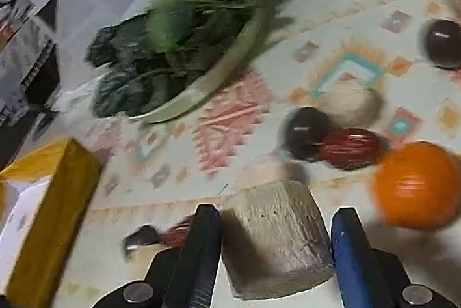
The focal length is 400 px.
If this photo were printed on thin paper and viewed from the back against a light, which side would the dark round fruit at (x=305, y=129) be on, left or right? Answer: left
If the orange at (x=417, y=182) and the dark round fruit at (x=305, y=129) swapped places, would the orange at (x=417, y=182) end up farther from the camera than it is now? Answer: yes
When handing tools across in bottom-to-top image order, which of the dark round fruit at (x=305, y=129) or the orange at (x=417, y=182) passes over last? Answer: the dark round fruit
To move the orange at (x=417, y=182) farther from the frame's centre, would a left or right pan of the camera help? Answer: left
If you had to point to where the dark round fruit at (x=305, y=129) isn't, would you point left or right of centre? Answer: left
